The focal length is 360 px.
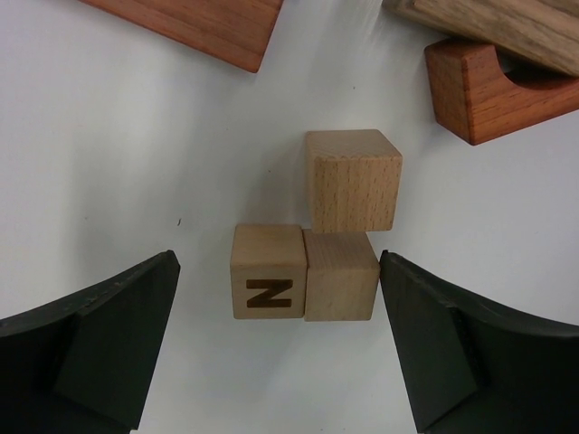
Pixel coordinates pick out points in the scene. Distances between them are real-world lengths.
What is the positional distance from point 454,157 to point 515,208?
4.3 centimetres

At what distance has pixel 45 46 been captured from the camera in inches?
4.70

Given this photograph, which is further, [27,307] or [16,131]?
[27,307]

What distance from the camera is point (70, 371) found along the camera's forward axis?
0.079 meters

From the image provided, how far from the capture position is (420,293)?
0.106m

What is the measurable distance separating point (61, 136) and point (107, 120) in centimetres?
2.0

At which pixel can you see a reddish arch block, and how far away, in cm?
(493,87), 10.6 cm

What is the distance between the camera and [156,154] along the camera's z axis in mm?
140

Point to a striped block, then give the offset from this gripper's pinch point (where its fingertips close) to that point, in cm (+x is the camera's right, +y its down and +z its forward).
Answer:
(488, 22), offset (6.1, -7.2, -5.3)

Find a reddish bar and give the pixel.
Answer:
(199,22)

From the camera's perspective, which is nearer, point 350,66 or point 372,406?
point 350,66

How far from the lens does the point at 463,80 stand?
0.106 metres

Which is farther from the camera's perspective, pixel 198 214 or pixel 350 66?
pixel 198 214

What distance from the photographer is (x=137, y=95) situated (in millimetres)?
129

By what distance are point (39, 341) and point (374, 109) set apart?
0.409 ft

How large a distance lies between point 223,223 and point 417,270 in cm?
8.4

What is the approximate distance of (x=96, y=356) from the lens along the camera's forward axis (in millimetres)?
90

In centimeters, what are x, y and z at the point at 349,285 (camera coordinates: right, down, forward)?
(2.3, 2.7, 14.2)

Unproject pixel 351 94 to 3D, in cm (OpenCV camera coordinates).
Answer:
(2.2, -4.6, 13.3)

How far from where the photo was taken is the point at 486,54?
4.02 inches
